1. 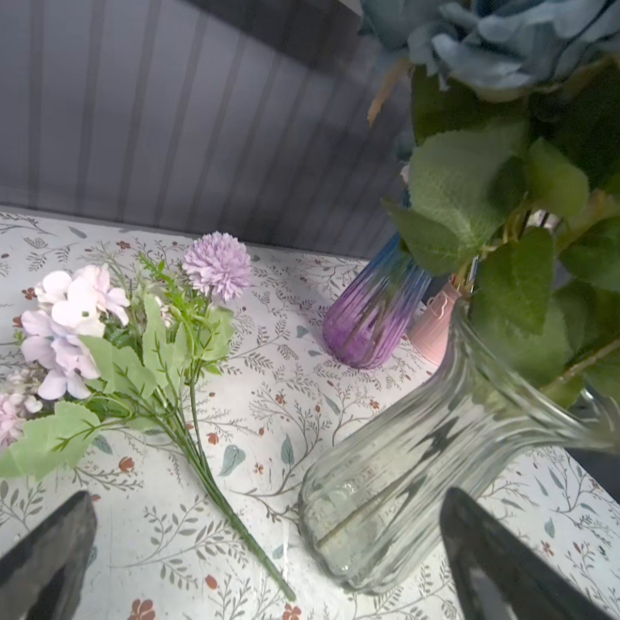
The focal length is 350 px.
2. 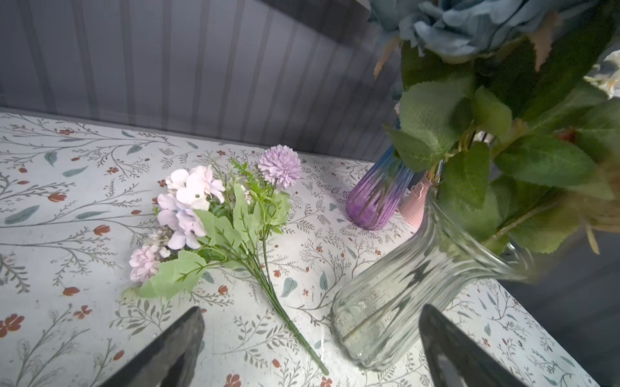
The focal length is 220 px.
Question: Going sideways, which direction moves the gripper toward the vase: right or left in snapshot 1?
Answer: right

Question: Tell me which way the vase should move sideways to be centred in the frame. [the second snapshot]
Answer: left

